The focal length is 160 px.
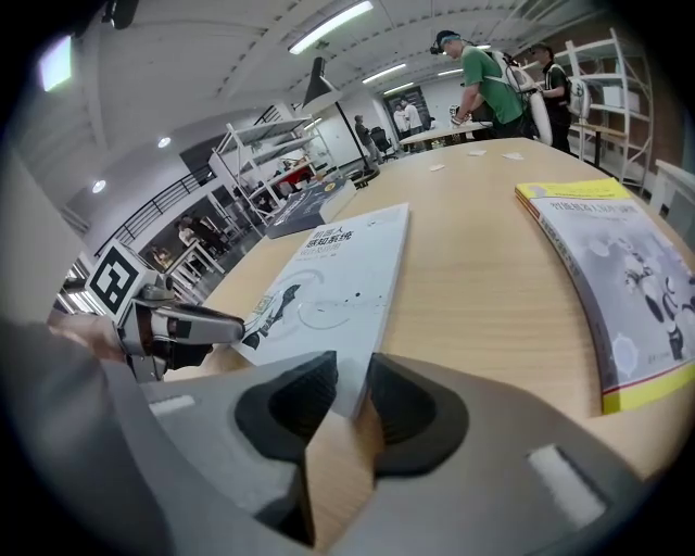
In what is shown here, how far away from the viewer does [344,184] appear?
39.9 centimetres

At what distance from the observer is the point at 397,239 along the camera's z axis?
186mm

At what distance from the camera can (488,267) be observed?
0.12m

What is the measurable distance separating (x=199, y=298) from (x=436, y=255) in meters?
3.37

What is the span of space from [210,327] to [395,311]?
0.19m

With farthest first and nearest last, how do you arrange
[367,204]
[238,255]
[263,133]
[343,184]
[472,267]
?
1. [238,255]
2. [263,133]
3. [343,184]
4. [367,204]
5. [472,267]

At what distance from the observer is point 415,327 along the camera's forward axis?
4.51 inches

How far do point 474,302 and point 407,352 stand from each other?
0.06 metres

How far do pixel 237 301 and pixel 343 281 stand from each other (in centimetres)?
24.2

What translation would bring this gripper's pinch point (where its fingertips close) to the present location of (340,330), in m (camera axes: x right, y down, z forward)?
(-0.001, -0.005, 0.026)

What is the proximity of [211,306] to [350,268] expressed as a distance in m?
0.39

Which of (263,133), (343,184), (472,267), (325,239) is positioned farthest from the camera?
(263,133)

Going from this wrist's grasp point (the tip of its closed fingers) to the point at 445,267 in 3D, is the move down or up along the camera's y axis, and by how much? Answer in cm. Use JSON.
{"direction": "up", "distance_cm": 5.8}

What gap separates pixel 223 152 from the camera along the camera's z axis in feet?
5.57

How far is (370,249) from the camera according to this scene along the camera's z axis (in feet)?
0.64

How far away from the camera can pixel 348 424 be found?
0.08 meters

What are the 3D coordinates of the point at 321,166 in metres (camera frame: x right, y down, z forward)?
(-0.577, -2.139, 2.956)

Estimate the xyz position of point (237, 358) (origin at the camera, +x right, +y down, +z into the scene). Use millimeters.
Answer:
(-139, 106, 165)

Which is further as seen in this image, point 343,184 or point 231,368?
point 343,184

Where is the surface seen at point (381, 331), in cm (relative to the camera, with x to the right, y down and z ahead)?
(2.4, 4.5, 12.1)

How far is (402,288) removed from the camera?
145mm

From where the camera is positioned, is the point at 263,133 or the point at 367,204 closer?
the point at 367,204

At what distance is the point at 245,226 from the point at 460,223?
242.06 inches

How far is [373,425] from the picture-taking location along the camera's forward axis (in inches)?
3.02

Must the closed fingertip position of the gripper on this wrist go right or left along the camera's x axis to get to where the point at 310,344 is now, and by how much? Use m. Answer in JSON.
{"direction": "left", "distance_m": 0.030}

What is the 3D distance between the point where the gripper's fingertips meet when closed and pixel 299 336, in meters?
0.06

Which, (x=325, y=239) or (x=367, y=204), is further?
(x=367, y=204)
